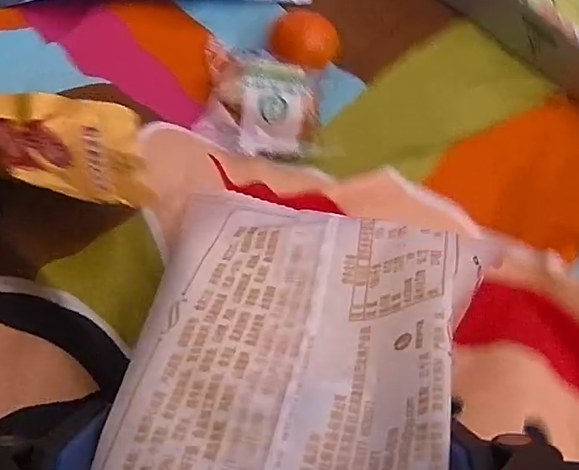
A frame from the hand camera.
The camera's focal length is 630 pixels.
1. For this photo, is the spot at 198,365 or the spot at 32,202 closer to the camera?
It's the spot at 198,365.
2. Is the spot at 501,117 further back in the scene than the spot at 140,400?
yes
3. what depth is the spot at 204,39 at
It's roughly 0.305 meters from the lens.
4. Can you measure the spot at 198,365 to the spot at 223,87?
My estimate is 0.175 meters.
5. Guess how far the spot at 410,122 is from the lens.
It's roughly 0.310 meters from the lens.
